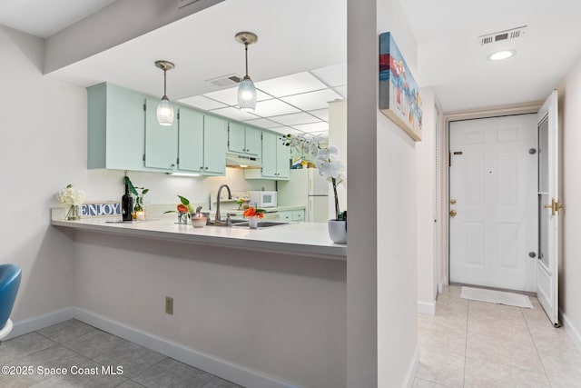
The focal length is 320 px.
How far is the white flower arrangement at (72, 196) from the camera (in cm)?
285.0
